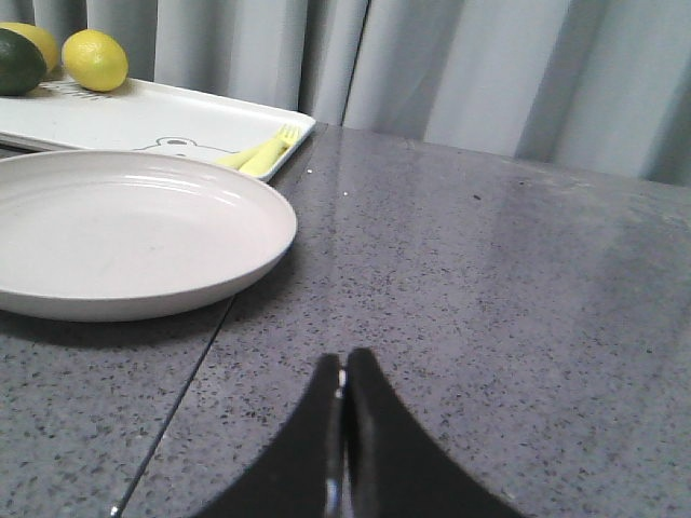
Operator: How far is the yellow-green fork at (260, 155) from where the picture was taken?
(A) 0.888 m
(B) 0.488 m
Robot: (B)
Operator: What's the depth to pixel (375, 414)?
(A) 0.061 m
(B) 0.086 m
Robot: (B)
Operator: Can you tell how far pixel (415, 108) is from the camera?
(A) 0.677 m
(B) 1.159 m
Robot: (A)
Operator: How far off is pixel (147, 353) from whoever took this picture?
(A) 0.118 m
(B) 0.467 m
(C) 0.235 m
Robot: (C)
Operator: Range to pixel (231, 282)?
(A) 0.250 m
(B) 0.151 m
Robot: (A)
Operator: Distance of pixel (59, 496) from the lens?
(A) 0.168 m
(B) 0.106 m
Robot: (A)
Operator: So is pixel (367, 297) further from the camera than 0.2 m, would you say?
(A) Yes
(B) No
Robot: (A)
Operator: Could you work out the distance between pixel (415, 108) and the yellow-green fork at (260, 155)?
(A) 0.128 m
(B) 0.268 m
(C) 0.061 m
Robot: (B)
